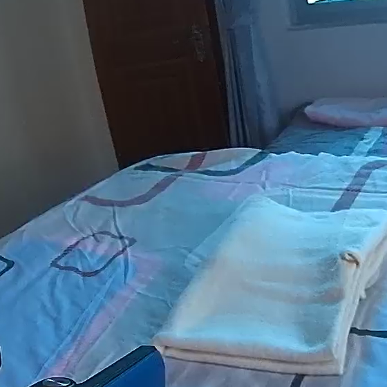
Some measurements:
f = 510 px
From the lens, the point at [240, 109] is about 98 in away.
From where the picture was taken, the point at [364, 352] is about 15 in away.
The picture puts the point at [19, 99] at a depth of 107 in.
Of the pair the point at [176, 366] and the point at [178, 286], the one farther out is the point at [178, 286].
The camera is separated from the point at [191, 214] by 31 in.
